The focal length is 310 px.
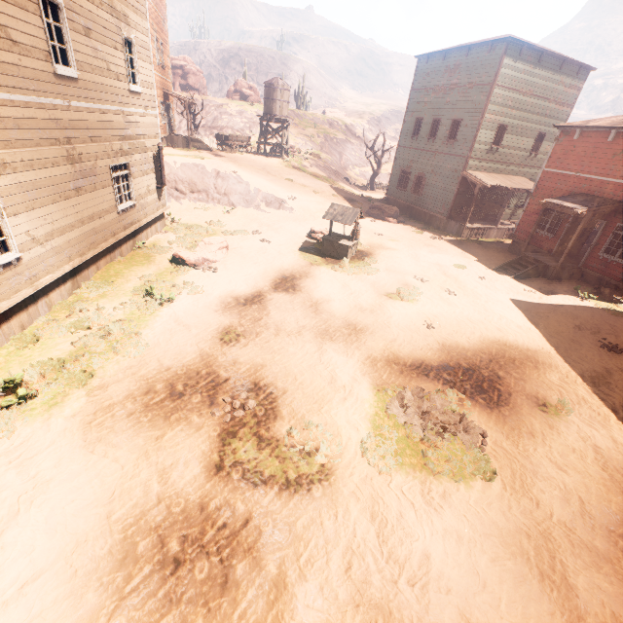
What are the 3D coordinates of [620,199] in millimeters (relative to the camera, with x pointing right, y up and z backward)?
(14201, 5166, -14312)

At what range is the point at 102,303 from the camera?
934 centimetres

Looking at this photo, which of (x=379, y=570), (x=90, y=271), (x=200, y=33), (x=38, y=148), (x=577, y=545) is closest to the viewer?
(x=379, y=570)

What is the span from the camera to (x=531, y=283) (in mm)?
15234

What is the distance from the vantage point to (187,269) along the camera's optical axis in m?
12.0

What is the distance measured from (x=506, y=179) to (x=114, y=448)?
2625 cm

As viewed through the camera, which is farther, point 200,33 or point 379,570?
point 200,33

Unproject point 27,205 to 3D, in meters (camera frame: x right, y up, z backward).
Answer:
(-6.78, 2.52, -7.44)

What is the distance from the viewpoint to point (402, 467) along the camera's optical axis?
5836 millimetres

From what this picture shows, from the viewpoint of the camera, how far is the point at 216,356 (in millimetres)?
7914

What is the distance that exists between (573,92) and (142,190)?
28.0 m

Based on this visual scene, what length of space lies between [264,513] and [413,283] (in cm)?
1089

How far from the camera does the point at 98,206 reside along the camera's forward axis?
33.4 feet

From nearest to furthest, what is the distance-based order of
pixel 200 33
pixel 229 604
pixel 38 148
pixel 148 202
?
pixel 229 604
pixel 38 148
pixel 148 202
pixel 200 33

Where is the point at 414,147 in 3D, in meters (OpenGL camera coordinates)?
(8.30, 13.25, -25.17)

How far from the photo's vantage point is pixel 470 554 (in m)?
4.74

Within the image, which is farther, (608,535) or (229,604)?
(608,535)

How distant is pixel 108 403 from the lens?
20.6 ft

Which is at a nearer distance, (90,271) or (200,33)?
(90,271)

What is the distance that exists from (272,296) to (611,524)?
9.69 m

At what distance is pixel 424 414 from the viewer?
6770 mm

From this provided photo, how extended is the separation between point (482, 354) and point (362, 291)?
15.6 feet

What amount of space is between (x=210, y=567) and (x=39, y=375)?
5.23 m
